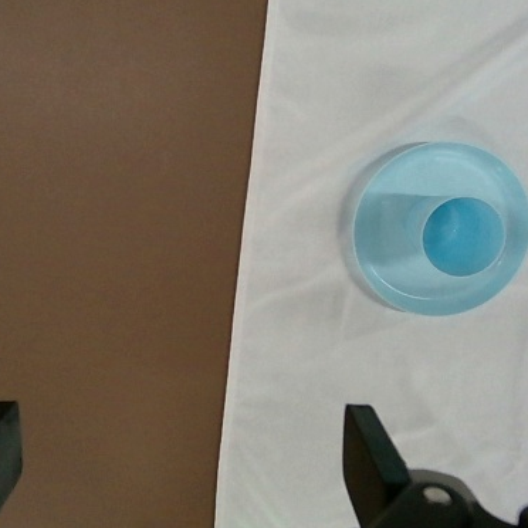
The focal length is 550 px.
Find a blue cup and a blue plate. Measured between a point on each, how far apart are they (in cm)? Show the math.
Blue cup: pixel (463, 237), depth ≈ 55.4 cm
Blue plate: pixel (382, 256), depth ≈ 58.8 cm
Difference across the image ≈ 7.5 cm
Depth difference = 58.8 − 55.4 = 3.4 cm
Straight-line distance = √(difference across the image² + depth difference²) = √(7.5² + 3.4²) = 8.2 cm
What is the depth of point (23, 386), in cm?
63.3
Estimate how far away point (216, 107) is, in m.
0.573
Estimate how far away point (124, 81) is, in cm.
57.1
